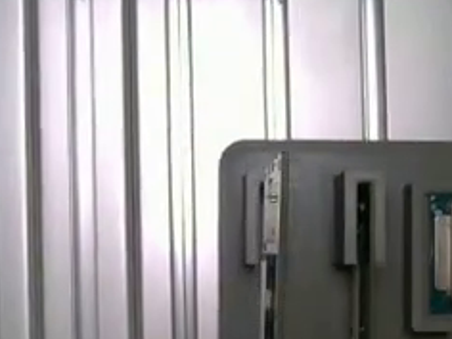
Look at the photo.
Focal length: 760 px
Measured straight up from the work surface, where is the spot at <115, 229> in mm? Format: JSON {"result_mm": 0}
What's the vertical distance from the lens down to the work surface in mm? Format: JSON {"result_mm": 307}
